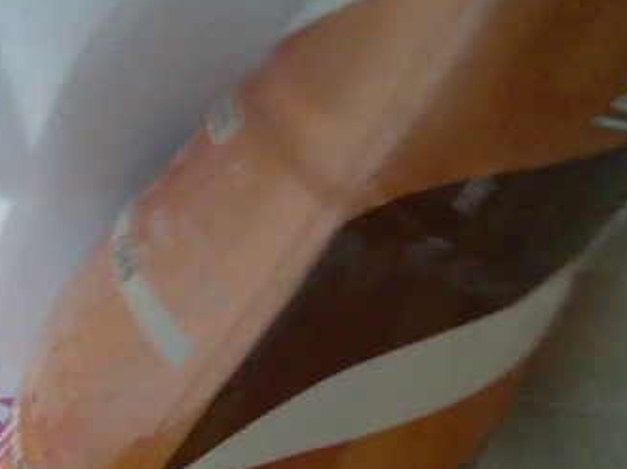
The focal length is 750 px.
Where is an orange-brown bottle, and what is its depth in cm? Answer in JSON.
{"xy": [284, 354], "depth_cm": 6.8}
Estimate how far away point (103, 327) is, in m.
0.080
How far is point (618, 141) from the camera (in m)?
0.061
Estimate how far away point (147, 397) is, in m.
0.075
